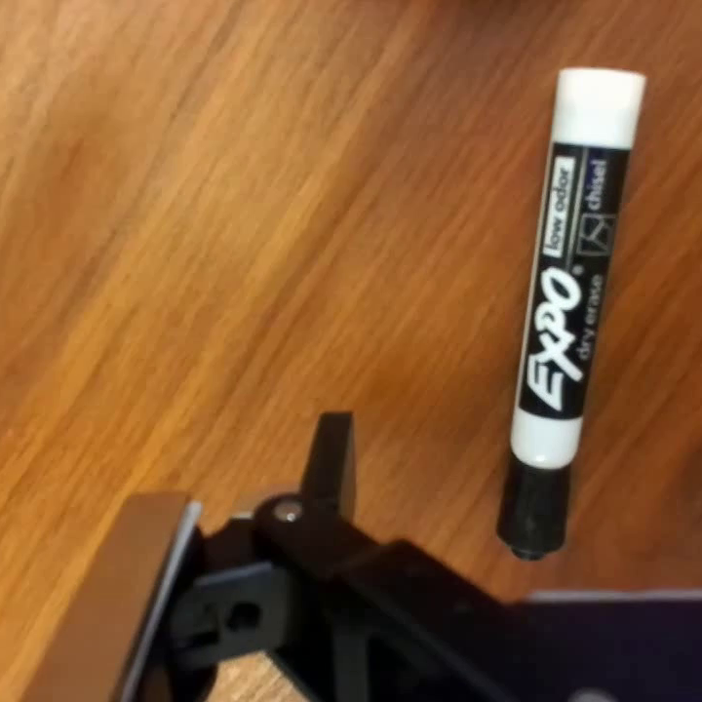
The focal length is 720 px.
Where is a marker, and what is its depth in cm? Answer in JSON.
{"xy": [598, 94], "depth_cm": 15.2}
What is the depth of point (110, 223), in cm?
17.4
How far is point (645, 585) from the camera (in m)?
0.203
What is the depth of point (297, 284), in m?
0.178
